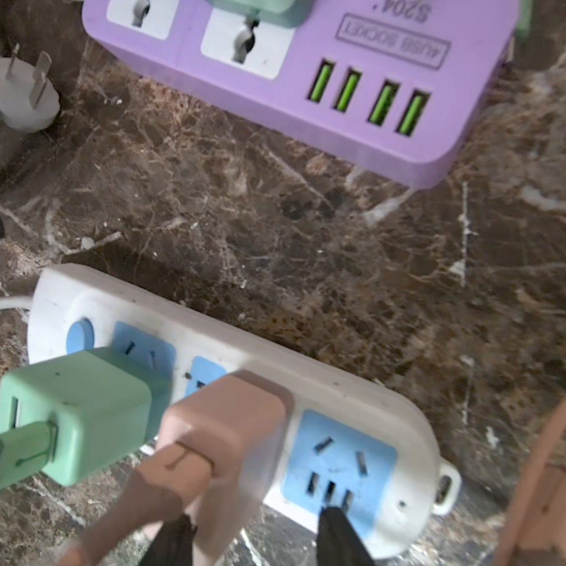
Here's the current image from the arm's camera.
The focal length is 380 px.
[request] Which of the plug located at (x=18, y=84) or the green charger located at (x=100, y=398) could the wrist camera touch with a shorter straight move?
[reply] the green charger
[request] If the green charger were reflected across the gripper in the camera view, which side of the gripper would it end up on, left or right?
[reply] right
[request] If a cord tied at the lens exactly reached the plug, would it be too short for the green charger?
[reply] no
[request] Which way should the plug slide to reach the nearer side edge of the photo, left or right?
[reply] left
[request] Which vertical rule-of-thirds line is the green charger farther from: left or right?
[reply] right
[request] If you pan a magnifier downward starting at the photo's top edge, which of the plug or the white power strip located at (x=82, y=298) does it pass over first?
[reply] the plug
